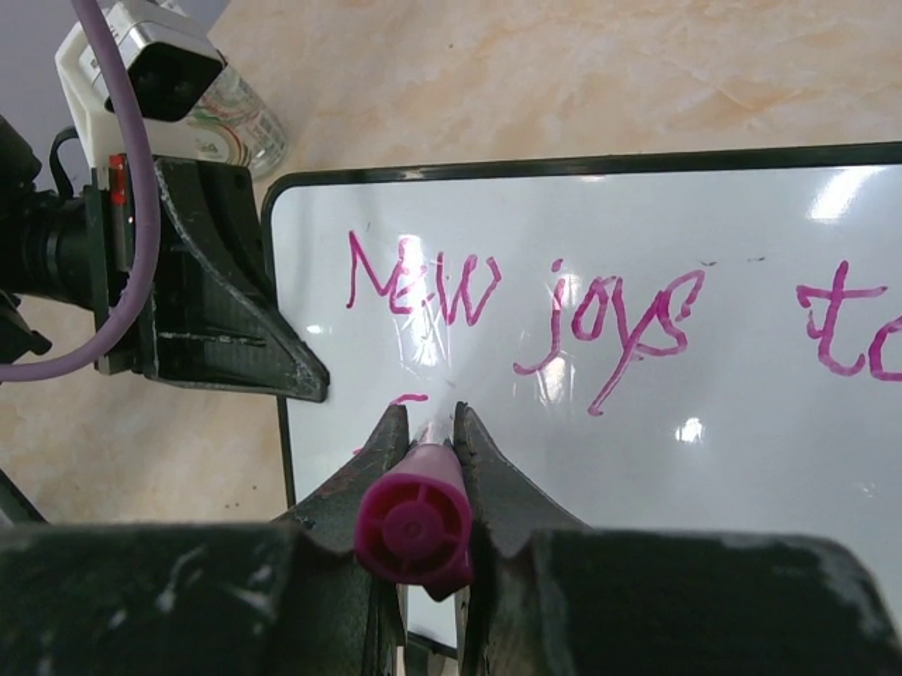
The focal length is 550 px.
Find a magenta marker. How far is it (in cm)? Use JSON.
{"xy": [415, 520], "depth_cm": 6.9}
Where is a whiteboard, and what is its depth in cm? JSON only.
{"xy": [668, 341], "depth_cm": 17.6}
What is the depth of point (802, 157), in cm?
14.9
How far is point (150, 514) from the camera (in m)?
0.381
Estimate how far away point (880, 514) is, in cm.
16.1
